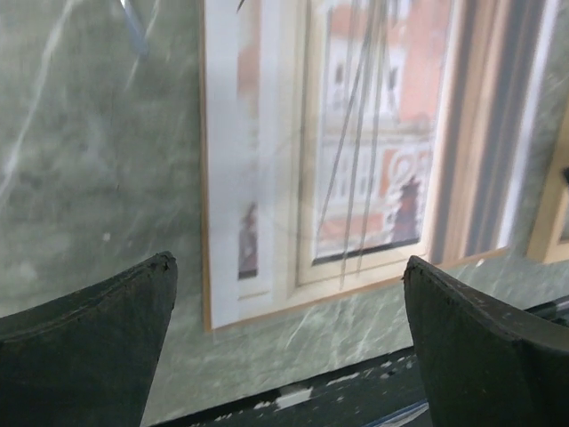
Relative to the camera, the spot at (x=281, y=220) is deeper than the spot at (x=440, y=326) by 126 millimetres.
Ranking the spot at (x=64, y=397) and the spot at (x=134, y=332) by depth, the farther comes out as the spot at (x=134, y=332).
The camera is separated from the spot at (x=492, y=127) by 307 millimetres.
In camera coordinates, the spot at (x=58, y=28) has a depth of 155 millimetres.
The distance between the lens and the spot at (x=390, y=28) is 229 millimetres.
